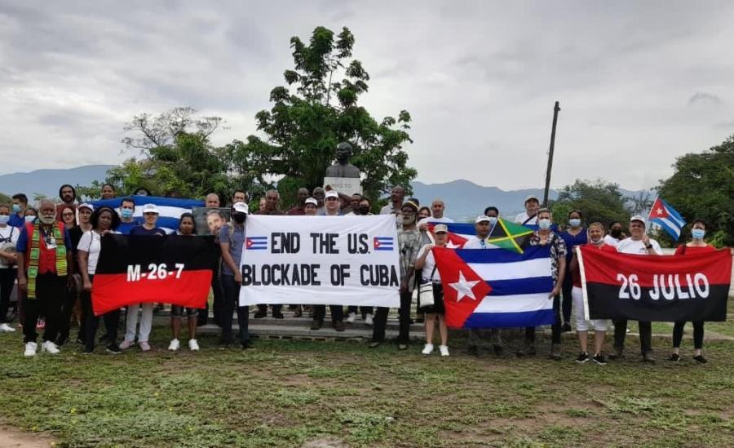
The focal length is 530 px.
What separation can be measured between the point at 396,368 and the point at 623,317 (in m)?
3.26

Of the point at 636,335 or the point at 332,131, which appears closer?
the point at 636,335

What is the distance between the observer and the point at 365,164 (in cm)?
2617

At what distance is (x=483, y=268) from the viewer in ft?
24.5

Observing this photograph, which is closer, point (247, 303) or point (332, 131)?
point (247, 303)

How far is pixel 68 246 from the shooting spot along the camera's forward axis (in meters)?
6.92

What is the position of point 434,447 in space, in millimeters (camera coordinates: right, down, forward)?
(539, 1790, 4227)

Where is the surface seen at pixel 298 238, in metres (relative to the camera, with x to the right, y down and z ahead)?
(-1.02, 0.22, 7.93)

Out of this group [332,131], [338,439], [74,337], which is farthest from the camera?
[332,131]

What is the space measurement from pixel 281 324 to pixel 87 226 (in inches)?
123

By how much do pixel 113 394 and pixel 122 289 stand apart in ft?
7.05

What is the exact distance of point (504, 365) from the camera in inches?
275

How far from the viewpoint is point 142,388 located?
549 cm

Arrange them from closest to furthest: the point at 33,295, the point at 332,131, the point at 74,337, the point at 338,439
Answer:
the point at 338,439 < the point at 33,295 < the point at 74,337 < the point at 332,131

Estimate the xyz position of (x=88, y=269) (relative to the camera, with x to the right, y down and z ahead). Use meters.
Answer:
(-3.71, 0.61, 7.03)

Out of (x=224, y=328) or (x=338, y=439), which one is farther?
(x=224, y=328)

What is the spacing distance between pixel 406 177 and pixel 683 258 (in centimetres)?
2006

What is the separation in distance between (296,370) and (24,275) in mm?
3706

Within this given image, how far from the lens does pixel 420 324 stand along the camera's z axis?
8492 mm

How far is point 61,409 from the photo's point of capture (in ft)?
15.9

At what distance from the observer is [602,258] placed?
290 inches

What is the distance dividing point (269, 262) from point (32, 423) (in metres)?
3.74

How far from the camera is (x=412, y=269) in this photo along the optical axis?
759 cm
